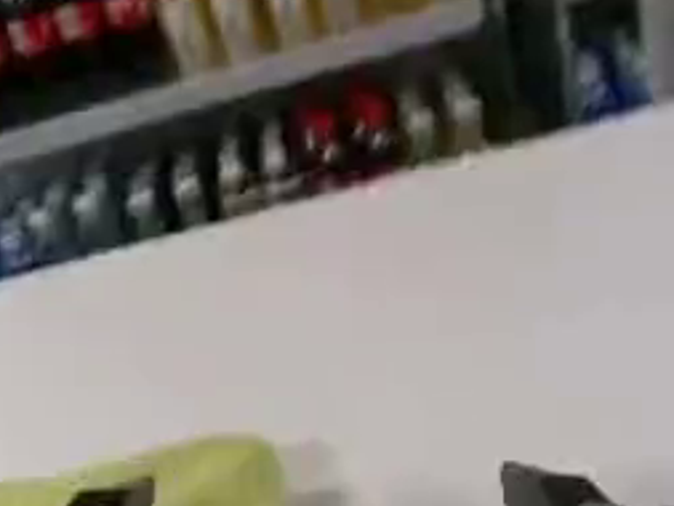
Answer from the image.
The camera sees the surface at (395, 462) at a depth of 13 in.
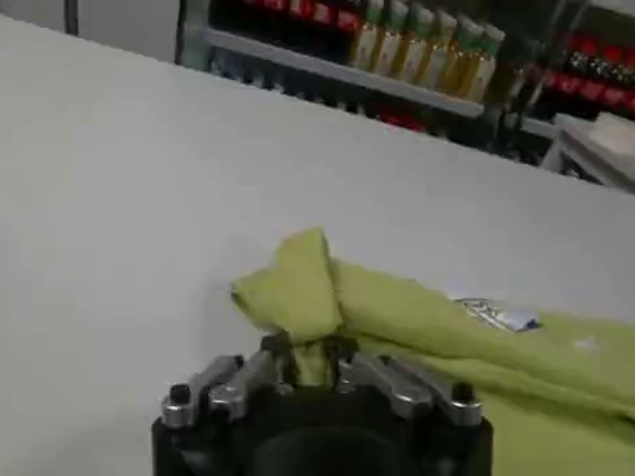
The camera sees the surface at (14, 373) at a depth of 7 in.
